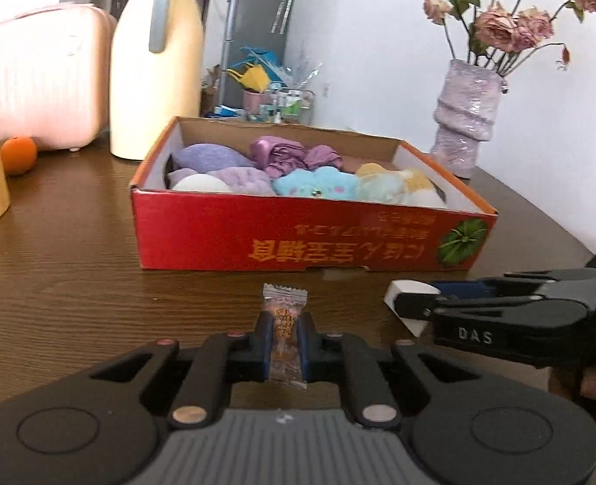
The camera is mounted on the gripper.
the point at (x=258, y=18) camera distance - 2.395 meters
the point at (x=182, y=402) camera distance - 0.062 meters
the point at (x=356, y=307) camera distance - 0.245 meters
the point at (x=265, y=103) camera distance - 2.200 meters
